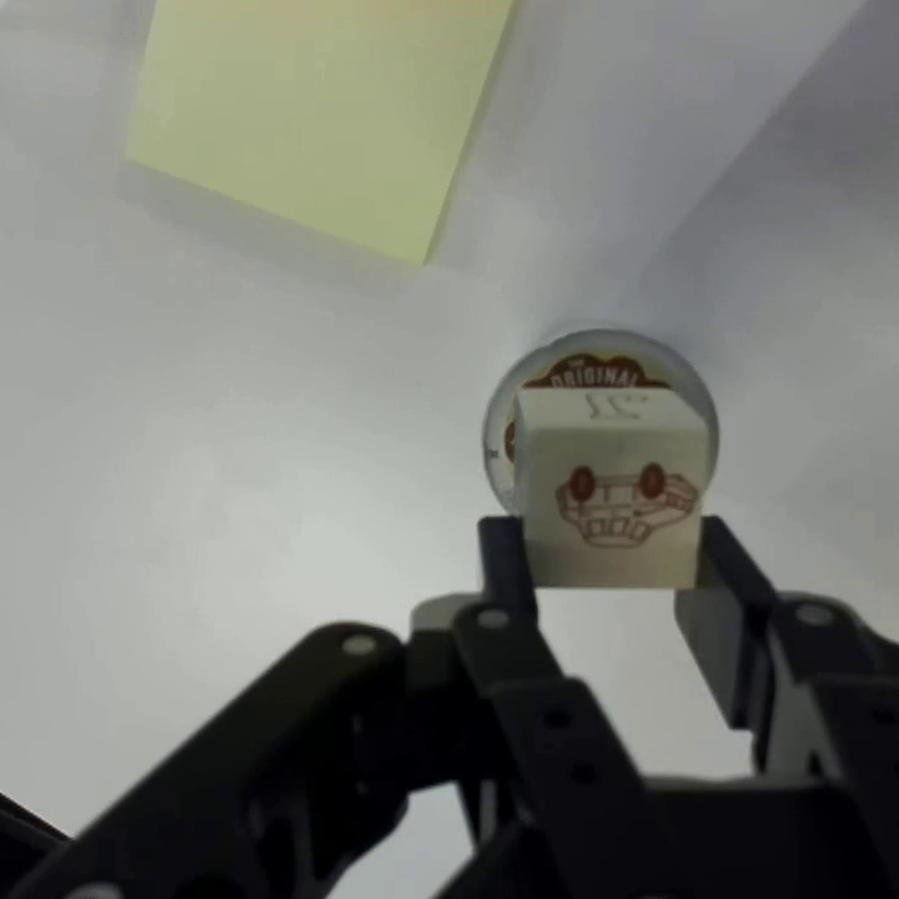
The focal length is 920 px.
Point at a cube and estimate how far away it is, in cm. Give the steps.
Position in the image: (614, 445)
Opposite edges: (612, 585), (614, 389)
Span in the image = √((614 - 612)² + (585 - 389)²) = 196 px
True span ≈ 3.5 cm
Depth = focal length · true span / span in the image = 920 · 3.5 / 196 = 16.4 cm
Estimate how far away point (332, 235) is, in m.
0.22
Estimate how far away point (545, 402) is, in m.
0.16
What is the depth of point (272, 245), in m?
0.23
